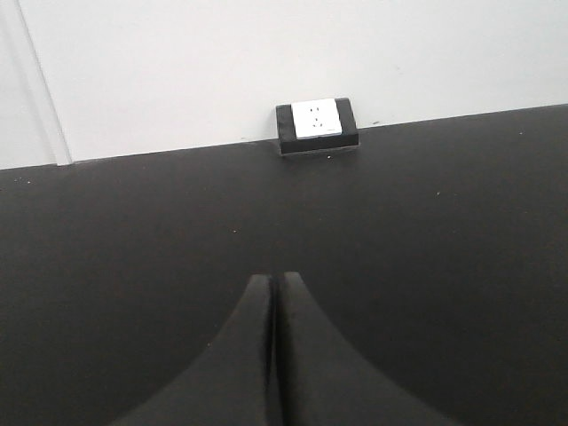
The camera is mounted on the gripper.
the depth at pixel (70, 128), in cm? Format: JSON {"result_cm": 86}
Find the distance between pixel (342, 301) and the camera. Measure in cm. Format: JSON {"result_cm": 44}
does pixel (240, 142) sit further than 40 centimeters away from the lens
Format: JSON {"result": true}
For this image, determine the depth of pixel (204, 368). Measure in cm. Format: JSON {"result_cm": 7}
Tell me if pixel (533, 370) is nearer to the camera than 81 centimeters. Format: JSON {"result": true}
